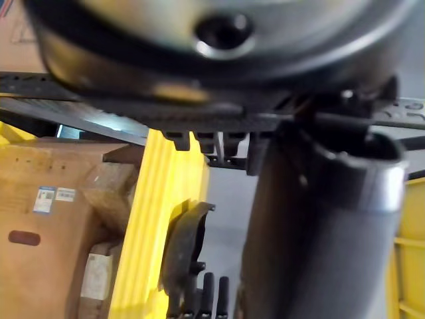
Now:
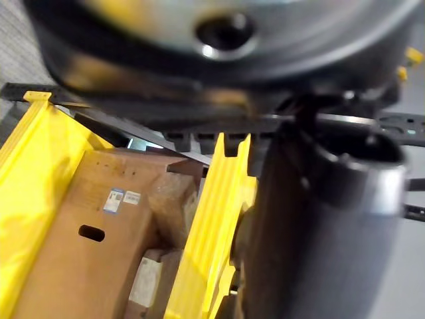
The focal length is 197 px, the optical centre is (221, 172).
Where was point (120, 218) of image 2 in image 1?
[55, 218]
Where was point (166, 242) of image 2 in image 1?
[115, 233]
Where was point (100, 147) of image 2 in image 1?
[18, 140]
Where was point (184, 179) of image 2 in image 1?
[124, 168]
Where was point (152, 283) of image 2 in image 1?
[103, 276]
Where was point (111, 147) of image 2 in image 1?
[32, 138]
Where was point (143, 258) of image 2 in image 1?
[90, 255]
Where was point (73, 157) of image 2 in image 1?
out of view
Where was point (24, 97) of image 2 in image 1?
out of view
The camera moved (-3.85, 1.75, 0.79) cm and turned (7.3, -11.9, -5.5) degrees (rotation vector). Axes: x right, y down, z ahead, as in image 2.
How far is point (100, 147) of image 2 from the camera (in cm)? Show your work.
Same point in image 1: (18, 140)
Lens distortion: small
Without the rotation = (18, 140) rotated by (-7.3, 11.9, 5.5) degrees = (93, 154)
Shift in x = 93 - 100 = -7 px, too small to triangulate
Estimated depth ≈ 64.7 cm
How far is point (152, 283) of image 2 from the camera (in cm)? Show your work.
Same point in image 1: (103, 276)
Lens distortion: small
Without the rotation = (103, 276) rotated by (-7.3, 11.9, 5.5) degrees = (137, 288)
Shift in x = 137 - 152 = -15 px
Pixels from centre = 137 - 221 = -84 px
Depth = (focal length · move right - pixels from centre · move ahead) / shift = (197 · (-3.85) - (-84) · 0.79) / (-15) = (-758.45 - (-66.36)) / (-15) = -692.09 / (-15) = 46.1 cm
